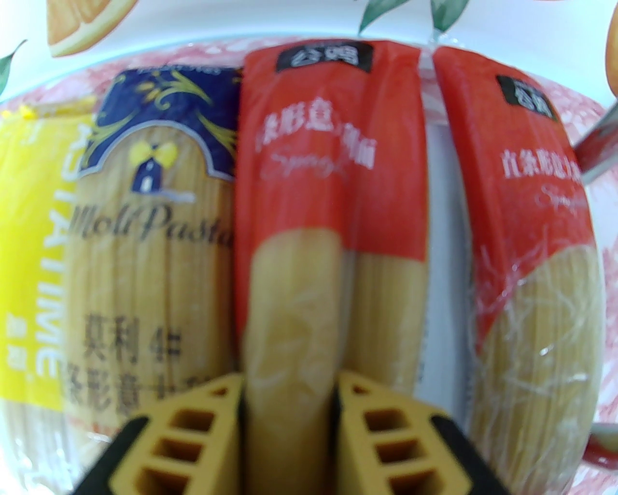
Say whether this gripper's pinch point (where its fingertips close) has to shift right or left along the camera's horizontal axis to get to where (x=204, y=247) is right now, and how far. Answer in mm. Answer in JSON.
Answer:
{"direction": "left", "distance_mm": 29}

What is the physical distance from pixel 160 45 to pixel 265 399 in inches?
13.23

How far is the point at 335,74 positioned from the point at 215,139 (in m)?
0.050

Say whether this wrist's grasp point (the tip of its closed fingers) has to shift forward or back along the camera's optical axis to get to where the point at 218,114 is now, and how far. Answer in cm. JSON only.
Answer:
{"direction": "forward", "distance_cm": 2.6}

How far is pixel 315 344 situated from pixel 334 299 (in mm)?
13

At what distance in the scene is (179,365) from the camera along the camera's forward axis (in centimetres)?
8.6

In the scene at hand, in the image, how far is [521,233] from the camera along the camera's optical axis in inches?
3.65

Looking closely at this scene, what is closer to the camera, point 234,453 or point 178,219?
point 234,453

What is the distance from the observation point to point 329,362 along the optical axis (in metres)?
0.077

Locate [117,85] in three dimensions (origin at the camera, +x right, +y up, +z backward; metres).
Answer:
(-0.078, 0.067, -0.118)

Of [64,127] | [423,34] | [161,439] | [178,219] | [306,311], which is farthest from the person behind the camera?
[423,34]

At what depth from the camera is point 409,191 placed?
97 millimetres

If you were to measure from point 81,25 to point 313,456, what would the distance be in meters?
0.417

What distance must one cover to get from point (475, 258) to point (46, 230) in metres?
0.171

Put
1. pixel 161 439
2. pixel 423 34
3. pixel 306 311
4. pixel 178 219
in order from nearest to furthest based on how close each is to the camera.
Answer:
1. pixel 161 439
2. pixel 306 311
3. pixel 178 219
4. pixel 423 34

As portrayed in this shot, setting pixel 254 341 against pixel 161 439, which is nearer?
pixel 161 439

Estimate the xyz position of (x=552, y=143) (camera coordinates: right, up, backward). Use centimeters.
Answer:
(11.7, 4.0, -9.9)

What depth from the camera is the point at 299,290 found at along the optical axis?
82mm

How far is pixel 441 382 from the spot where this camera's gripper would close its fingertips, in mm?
64

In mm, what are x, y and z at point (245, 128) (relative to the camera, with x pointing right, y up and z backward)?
(-16, 38, -110)

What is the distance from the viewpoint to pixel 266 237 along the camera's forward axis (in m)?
0.089

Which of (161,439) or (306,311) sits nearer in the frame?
(161,439)

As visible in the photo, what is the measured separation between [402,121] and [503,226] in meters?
0.053

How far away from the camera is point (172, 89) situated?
0.117m

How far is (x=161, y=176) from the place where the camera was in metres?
0.104

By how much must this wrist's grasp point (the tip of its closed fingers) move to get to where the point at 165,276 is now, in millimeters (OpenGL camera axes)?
(-40, 36, -4)

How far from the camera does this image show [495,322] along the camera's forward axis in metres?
0.093
